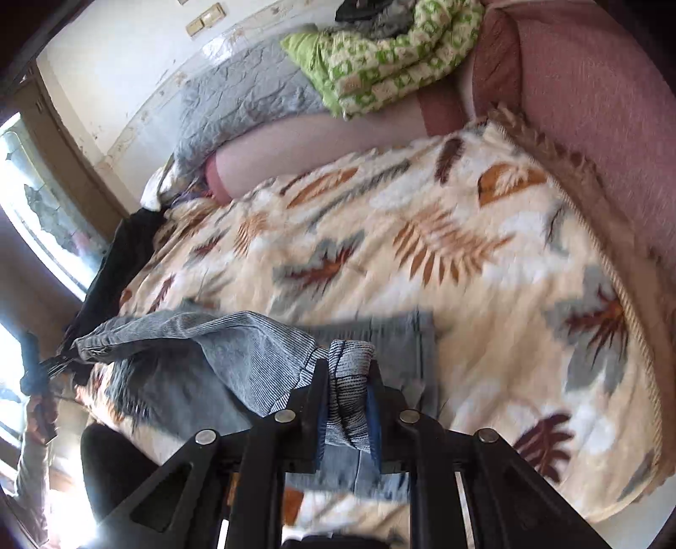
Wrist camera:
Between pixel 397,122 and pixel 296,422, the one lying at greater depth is pixel 397,122.
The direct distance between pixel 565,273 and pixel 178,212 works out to 42.0 inches.
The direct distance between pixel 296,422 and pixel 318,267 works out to 11.8 inches.
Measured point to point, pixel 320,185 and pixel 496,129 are 16.5 inches apart.
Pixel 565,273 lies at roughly 8.1 inches from the camera.
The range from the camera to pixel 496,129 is 15.7 inches.
